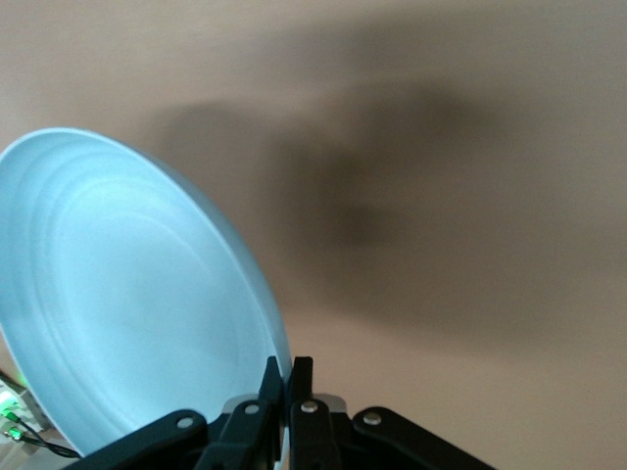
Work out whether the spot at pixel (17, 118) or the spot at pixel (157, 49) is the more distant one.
The spot at pixel (17, 118)
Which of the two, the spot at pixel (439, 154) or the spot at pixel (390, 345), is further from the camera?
The spot at pixel (390, 345)
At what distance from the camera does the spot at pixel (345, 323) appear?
13.1 inches
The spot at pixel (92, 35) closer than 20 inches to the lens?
Yes
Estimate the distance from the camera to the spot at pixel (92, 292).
8.8 inches
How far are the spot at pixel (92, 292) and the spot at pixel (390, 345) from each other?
8.9 inches
